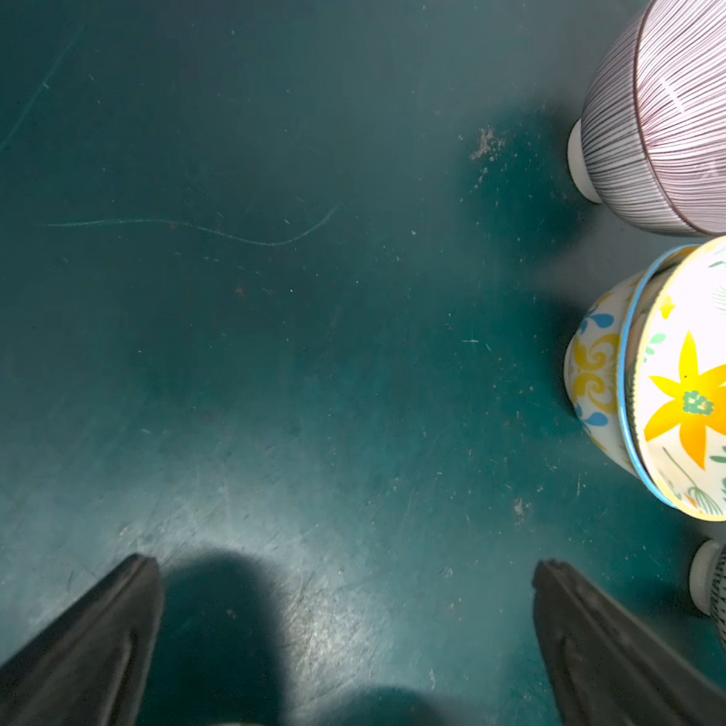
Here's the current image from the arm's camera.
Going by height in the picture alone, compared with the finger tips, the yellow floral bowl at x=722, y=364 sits higher.
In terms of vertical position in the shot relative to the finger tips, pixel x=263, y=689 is further down.
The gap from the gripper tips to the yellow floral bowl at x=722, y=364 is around 23.7cm.
